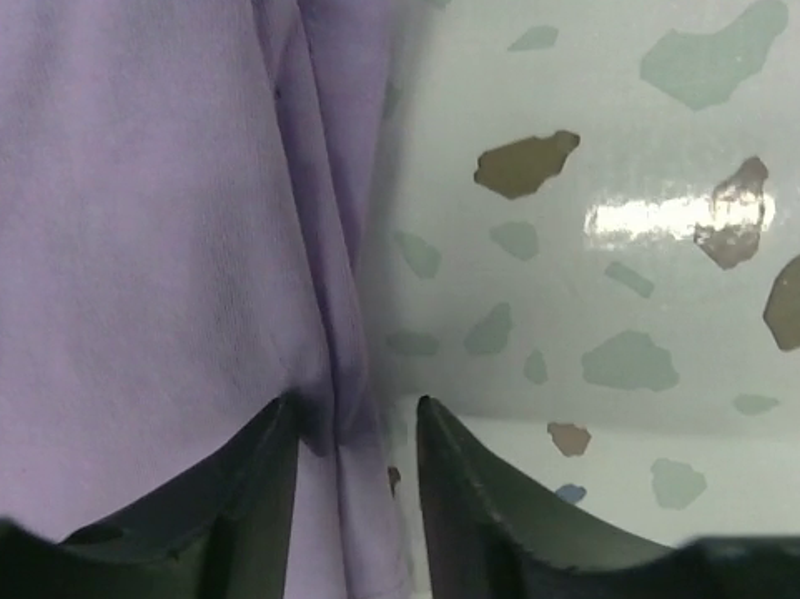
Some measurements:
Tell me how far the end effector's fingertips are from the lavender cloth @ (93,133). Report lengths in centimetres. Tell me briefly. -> Looks like 7.8cm.
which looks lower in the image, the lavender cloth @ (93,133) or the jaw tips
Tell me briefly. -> In the image, the jaw tips appear lower than the lavender cloth @ (93,133).
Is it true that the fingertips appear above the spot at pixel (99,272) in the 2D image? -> No.
